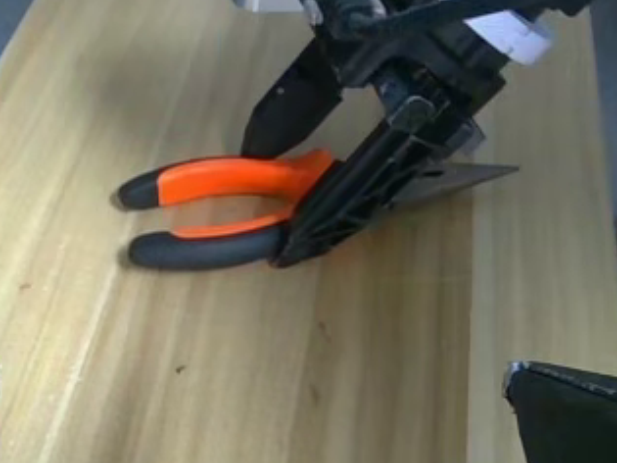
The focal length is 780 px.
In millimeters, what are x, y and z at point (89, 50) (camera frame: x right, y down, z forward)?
(-110, -91, 388)

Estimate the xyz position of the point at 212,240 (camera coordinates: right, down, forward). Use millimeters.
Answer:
(-37, 4, 296)

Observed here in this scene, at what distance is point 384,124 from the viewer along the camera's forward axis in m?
0.266

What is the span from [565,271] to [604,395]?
24.3cm

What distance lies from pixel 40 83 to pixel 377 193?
7.44 inches

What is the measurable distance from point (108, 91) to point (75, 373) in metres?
0.155

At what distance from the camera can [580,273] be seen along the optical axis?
32.2 cm

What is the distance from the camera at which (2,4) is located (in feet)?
1.246

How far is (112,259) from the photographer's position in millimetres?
306

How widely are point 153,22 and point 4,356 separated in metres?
0.208

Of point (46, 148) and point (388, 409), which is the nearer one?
point (388, 409)

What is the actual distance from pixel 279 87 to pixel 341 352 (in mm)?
103

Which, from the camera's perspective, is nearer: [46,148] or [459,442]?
[459,442]

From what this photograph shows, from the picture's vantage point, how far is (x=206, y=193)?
1.052 feet

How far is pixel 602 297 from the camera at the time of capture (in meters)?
0.316

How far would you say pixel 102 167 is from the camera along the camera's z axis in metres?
0.338

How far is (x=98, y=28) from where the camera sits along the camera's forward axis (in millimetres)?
400

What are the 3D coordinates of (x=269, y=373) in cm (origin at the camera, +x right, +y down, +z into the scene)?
(-1.4, 5.2, 28.1)

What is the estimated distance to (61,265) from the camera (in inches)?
11.78

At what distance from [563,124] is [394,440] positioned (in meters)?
0.179

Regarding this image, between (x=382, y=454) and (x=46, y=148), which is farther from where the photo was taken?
(x=46, y=148)
